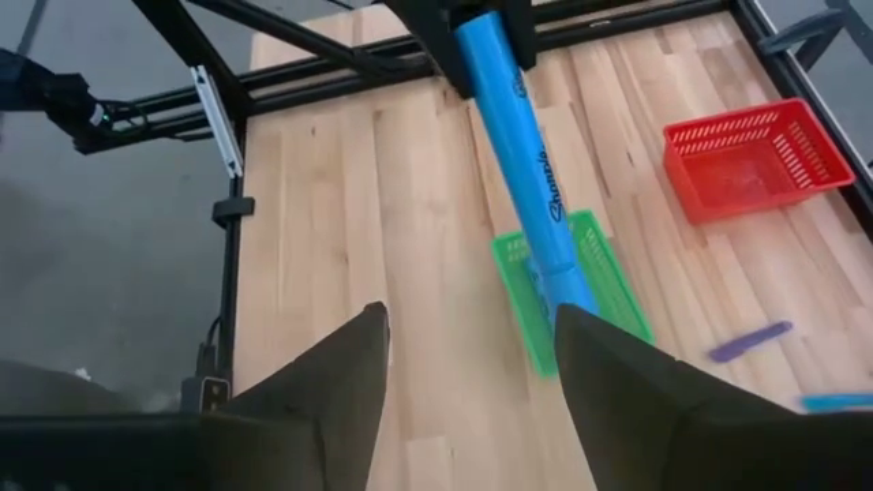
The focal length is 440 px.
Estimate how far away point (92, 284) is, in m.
1.678
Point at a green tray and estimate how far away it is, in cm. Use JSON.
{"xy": [604, 274], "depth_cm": 45.9}
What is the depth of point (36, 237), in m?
1.823
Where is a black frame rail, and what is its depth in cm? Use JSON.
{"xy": [383, 63], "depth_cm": 63.9}
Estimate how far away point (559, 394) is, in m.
0.452
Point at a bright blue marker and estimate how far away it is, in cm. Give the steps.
Location: (498, 82)
Opposite edges: (503, 176), (549, 161)
Size in the image = sqrt((549 - 503)**2 + (176 - 161)**2) = 48 px
Physical size ~ 1.6 cm
Depth = focal length * physical size / size in the image = 440 * 1.6 / 48 = 14.7 cm
